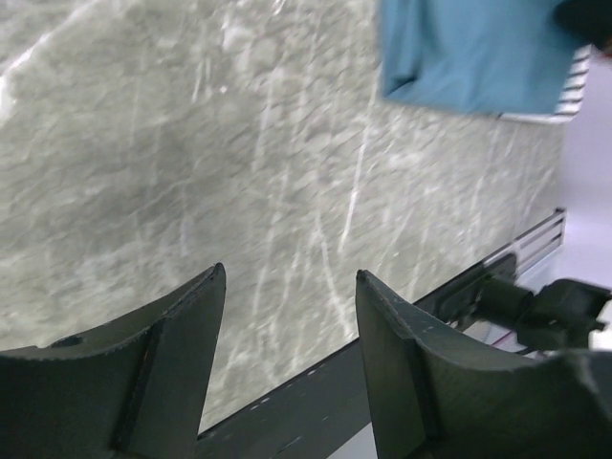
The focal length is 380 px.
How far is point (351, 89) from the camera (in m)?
0.316
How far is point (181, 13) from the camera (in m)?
0.223
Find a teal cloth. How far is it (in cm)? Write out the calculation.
Pixel: (464, 56)
Edges: (383, 56), (573, 56)
Span in the image = 573 − 383 = 190 px
Actual span ≈ 18.2 cm
Depth = focal length × actual span / span in the image = 380 × 18.2 / 190 = 36.4 cm
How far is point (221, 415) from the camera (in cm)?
30.8
